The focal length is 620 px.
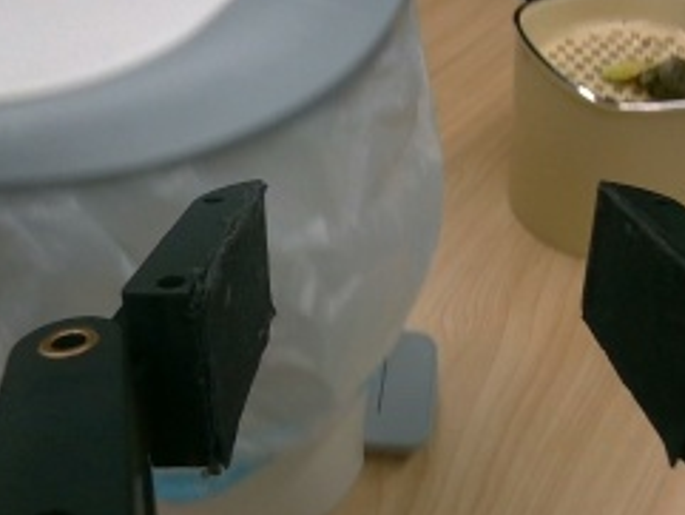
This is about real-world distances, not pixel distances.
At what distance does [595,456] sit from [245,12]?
0.285 m

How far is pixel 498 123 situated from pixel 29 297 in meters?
0.452

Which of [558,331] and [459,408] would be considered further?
[558,331]

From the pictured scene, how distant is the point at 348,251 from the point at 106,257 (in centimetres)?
5.3

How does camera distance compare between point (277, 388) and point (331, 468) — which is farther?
point (331, 468)

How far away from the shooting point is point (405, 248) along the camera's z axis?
174mm

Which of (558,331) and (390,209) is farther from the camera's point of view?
(558,331)

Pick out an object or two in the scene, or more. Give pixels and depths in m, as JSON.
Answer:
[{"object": "cream container", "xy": [621, 118], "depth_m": 0.320}]

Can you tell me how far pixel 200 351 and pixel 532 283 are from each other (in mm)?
352

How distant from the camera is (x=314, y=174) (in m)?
0.138

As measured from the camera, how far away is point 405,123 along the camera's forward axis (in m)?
0.166

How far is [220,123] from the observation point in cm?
12.3

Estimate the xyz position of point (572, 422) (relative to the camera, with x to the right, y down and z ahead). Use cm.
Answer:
(12.7, 9.1, 33.2)

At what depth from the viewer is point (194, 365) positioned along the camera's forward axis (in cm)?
7.9

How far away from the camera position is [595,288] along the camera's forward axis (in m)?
0.107

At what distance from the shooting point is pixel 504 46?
611 mm

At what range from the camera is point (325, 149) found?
13.8cm

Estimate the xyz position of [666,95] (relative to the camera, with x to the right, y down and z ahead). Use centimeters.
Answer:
(18.8, -9.4, 34.3)
